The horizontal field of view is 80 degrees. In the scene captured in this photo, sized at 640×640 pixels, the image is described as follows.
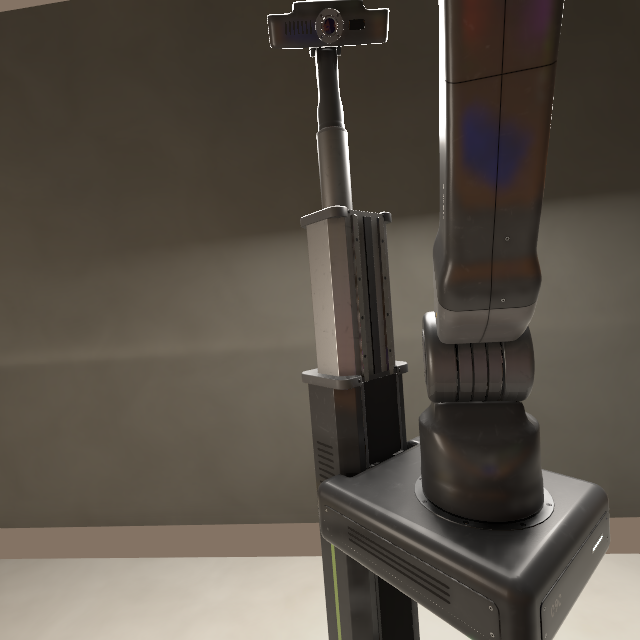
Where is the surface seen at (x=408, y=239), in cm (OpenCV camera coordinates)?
(41.8, -38.1, 179.0)

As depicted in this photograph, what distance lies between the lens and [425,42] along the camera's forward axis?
173.1cm

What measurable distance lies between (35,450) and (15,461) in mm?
138

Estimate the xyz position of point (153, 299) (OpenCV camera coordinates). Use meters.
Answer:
(-0.849, -0.105, 1.929)

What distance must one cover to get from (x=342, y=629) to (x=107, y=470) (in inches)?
72.44

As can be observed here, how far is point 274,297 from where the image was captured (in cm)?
186.8

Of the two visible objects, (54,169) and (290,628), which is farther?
(54,169)

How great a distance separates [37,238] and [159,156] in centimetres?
78.2

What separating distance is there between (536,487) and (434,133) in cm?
171.1

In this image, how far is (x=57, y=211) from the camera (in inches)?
76.84

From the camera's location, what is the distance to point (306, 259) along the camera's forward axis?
1.842 metres

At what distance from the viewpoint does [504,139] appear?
0.286 meters

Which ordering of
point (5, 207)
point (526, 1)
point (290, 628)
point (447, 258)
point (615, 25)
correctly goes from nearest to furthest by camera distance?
point (526, 1), point (447, 258), point (290, 628), point (615, 25), point (5, 207)

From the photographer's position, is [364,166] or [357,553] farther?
[364,166]

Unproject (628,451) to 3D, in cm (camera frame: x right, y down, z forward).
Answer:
(142.6, 60.8, 175.0)

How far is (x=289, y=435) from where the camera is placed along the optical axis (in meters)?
1.902

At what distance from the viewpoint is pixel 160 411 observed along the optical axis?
6.435 feet

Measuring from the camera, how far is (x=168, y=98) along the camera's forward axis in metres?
1.861

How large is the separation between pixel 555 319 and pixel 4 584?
2710 millimetres

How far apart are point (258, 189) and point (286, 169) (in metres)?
0.166

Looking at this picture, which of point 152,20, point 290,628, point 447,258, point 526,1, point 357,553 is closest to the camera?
point 526,1

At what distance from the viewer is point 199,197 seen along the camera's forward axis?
73.83 inches

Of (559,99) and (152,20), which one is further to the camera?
(152,20)
